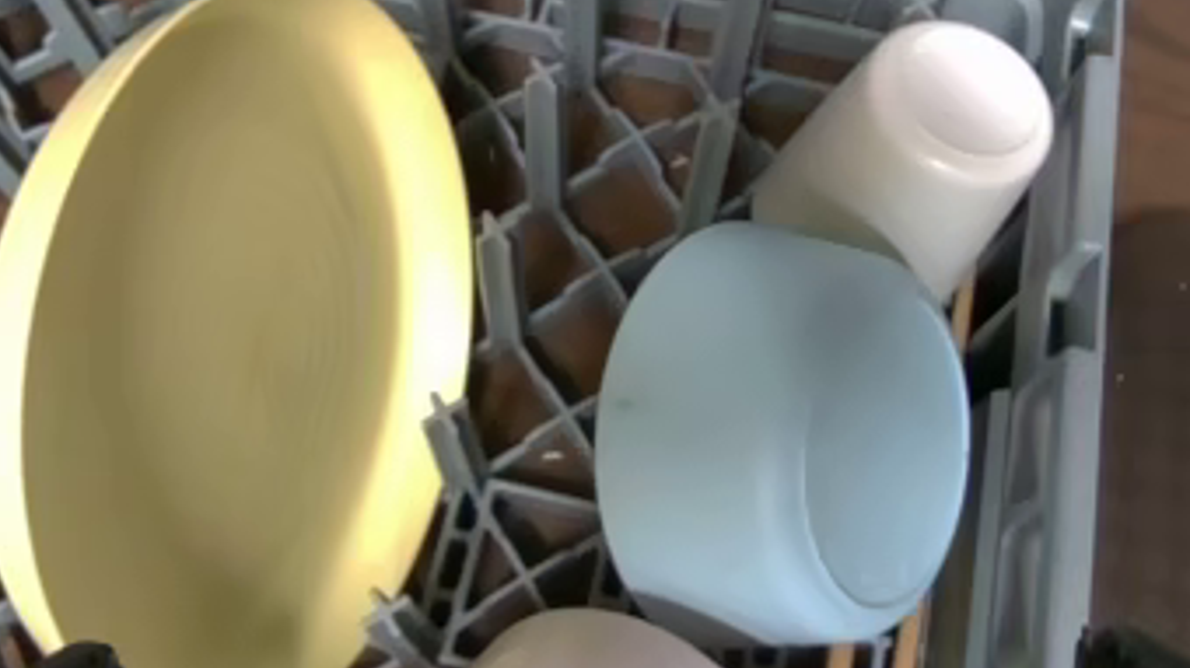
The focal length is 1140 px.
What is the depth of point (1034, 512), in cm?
29.6
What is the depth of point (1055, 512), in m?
0.285
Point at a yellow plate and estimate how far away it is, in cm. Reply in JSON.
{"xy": [225, 309], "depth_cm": 28.3}
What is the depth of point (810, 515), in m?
0.262
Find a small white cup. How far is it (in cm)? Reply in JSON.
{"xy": [904, 169], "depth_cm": 32.1}
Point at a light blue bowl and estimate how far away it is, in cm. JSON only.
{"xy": [785, 400], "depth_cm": 26.2}
